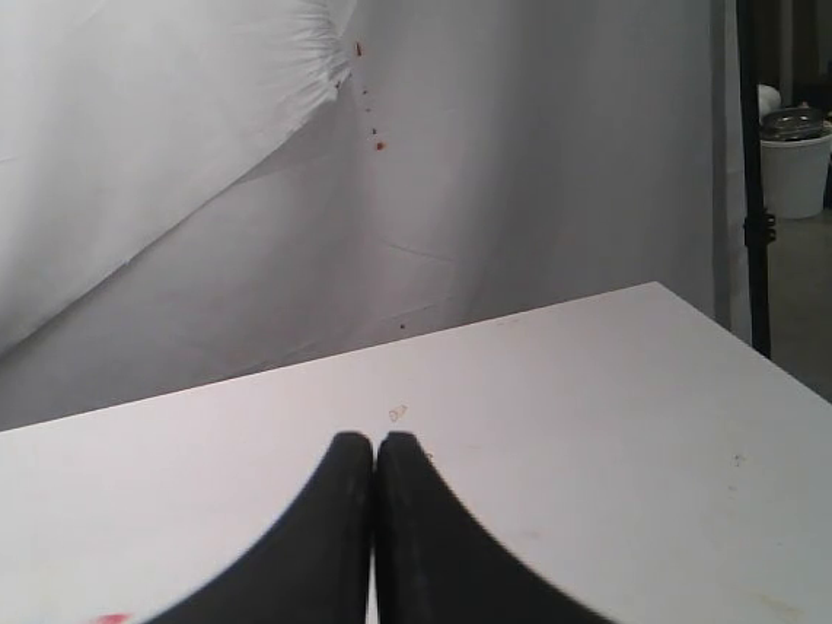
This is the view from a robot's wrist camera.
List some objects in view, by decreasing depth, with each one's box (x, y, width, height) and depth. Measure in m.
1. white plastic bucket: [761, 133, 71, 86], 2.394 m
2. black metal pole: [736, 0, 39, 357], 0.936 m

